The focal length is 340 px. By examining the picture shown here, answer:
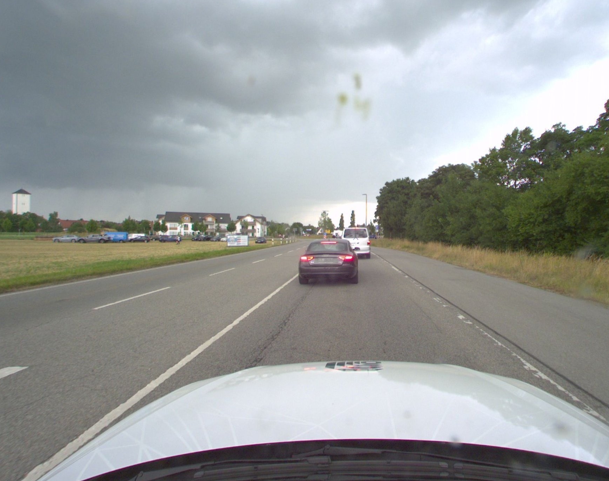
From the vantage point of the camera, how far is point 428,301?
7275mm

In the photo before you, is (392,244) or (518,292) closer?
(518,292)

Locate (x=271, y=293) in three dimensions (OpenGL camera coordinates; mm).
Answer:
(-781, -1351, -9096)

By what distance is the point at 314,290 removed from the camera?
9.34 meters

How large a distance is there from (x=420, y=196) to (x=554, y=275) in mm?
44381

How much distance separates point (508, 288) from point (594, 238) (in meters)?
10.9

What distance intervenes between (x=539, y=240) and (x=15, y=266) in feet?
119

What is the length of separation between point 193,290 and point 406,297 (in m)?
5.91

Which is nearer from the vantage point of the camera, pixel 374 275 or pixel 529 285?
pixel 529 285

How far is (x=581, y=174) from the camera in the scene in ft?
46.7

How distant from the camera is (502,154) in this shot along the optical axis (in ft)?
110

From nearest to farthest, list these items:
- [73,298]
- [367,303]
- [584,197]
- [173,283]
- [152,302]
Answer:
[367,303] → [152,302] → [73,298] → [173,283] → [584,197]

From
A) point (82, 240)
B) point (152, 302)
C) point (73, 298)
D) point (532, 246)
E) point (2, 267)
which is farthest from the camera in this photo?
point (82, 240)

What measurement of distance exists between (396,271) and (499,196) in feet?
49.2

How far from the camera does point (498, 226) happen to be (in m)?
22.1

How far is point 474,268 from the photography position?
622 inches

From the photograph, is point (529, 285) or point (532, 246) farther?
point (532, 246)

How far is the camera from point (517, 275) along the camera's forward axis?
39.7 feet

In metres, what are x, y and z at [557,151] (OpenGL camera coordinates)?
(25.55, 8.89, -31.01)

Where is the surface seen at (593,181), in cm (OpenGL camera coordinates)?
(1271, 255, -1337)

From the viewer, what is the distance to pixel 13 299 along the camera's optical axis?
9.67 meters

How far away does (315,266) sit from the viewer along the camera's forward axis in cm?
980

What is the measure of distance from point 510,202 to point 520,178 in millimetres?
17588
